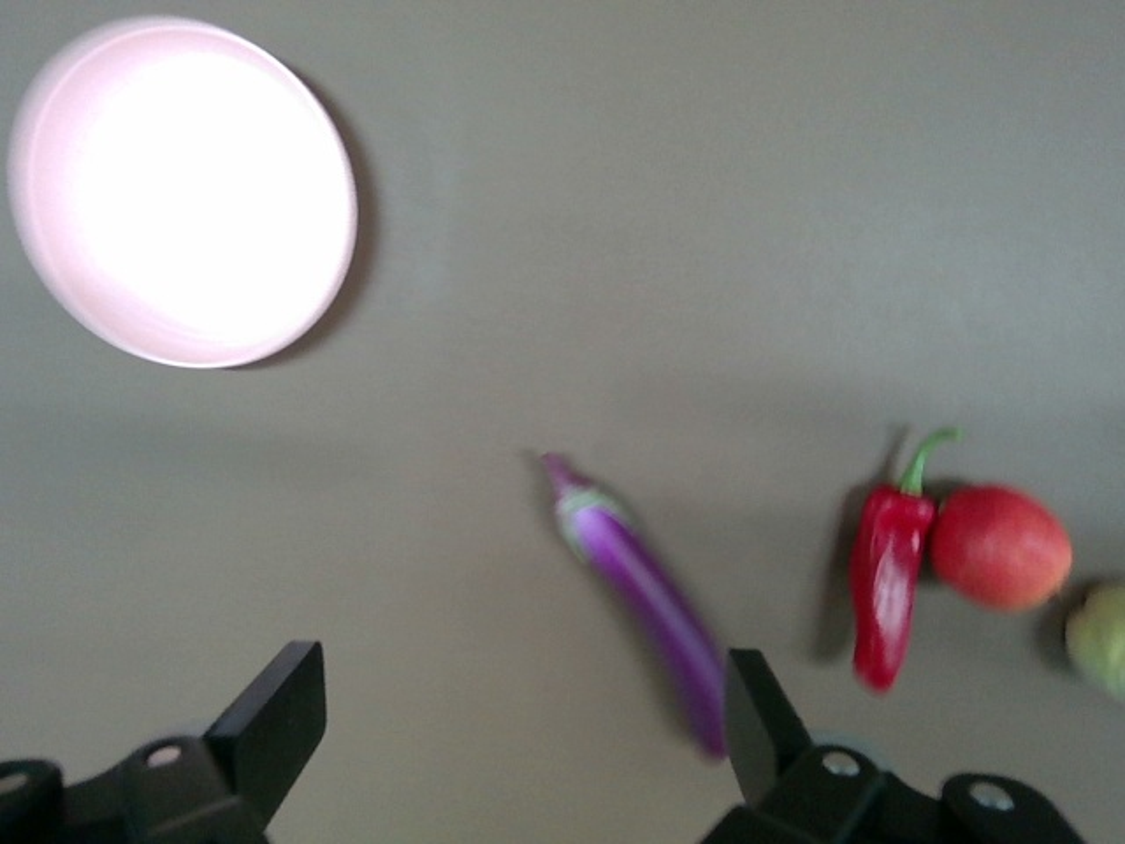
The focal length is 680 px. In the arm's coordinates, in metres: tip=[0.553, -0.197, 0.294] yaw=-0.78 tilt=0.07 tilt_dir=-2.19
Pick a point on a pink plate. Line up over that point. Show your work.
Pink plate: pixel (181, 183)
Spot straight below the gripper: (548, 455)
Gap right in the image ~ -0.220 m
Gap up in the image ~ 0.179 m
Image right, in the arm's axes = (cos(yaw), sin(yaw)) = (cos(-0.78), sin(-0.78)) = (0.711, -0.703)
Image up, in the arm's axes = (-sin(yaw), cos(yaw)) = (0.703, 0.711)
Move = gap right * image right + gap up * image up = -0.220 * (0.711, -0.703) + 0.179 * (0.703, 0.711) = (-0.031, 0.282) m
Goal = tip + move = (0.553, -0.197) + (-0.031, 0.282) = (0.522, 0.085) m
Length of the move = sqrt((-0.031)**2 + 0.282**2) = 0.284 m
Lined up before moving (within 0.02 m)? 0.284 >= 0.02, so no
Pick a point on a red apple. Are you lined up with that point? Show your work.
Red apple: pixel (997, 544)
Spot straight below the gripper: (548, 455)
Gap right in the image ~ 0.272 m
Gap up in the image ~ -0.050 m
Image right, in the arm's axes = (cos(yaw), sin(yaw)) = (cos(-0.78), sin(-0.78)) = (0.711, -0.703)
Image up, in the arm's axes = (-sin(yaw), cos(yaw)) = (0.703, 0.711)
Move = gap right * image right + gap up * image up = 0.272 * (0.711, -0.703) + (-0.050) * (0.703, 0.711) = (0.158, -0.227) m
Goal = tip + move = (0.553, -0.197) + (0.158, -0.227) = (0.711, -0.424) m
Length of the move = sqrt(0.158**2 + (-0.227)**2) = 0.277 m
Lined up (within 0.02 m)? 0.277 >= 0.02, so no
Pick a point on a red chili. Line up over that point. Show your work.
Red chili: pixel (897, 519)
Spot straight below the gripper: (548, 455)
Gap right in the image ~ 0.225 m
Gap up in the image ~ -0.042 m
Image right, in the arm's axes = (cos(yaw), sin(yaw)) = (cos(-0.78), sin(-0.78)) = (0.711, -0.703)
Image up, in the arm's axes = (-sin(yaw), cos(yaw)) = (0.703, 0.711)
Move = gap right * image right + gap up * image up = 0.225 * (0.711, -0.703) + (-0.042) * (0.703, 0.711) = (0.130, -0.188) m
Goal = tip + move = (0.553, -0.197) + (0.130, -0.188) = (0.683, -0.385) m
Length of the move = sqrt(0.130**2 + (-0.188)**2) = 0.229 m
Lined up before moving (within 0.02 m)? 0.229 >= 0.02, so no
